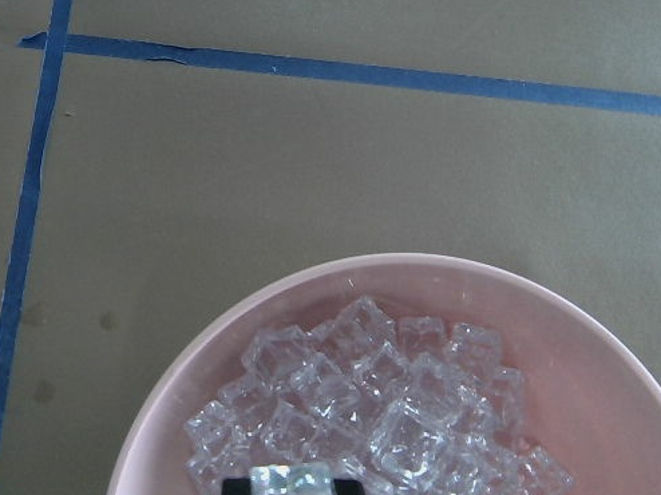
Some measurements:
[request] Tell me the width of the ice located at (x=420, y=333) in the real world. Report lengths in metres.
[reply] 0.020 m
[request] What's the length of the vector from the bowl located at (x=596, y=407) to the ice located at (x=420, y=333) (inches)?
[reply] 2.7 in
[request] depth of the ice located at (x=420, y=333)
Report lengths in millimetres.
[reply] 266 mm
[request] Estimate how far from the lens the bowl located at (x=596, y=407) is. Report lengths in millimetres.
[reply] 234 mm
